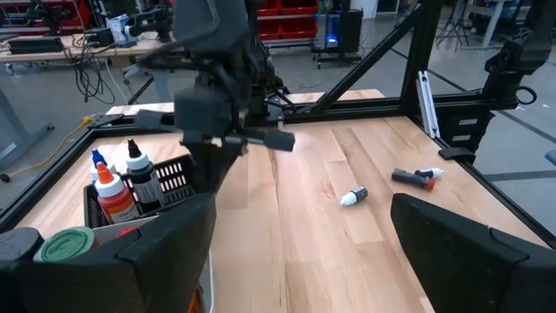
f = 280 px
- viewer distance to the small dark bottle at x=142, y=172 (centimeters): 36.6
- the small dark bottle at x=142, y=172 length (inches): 3.9
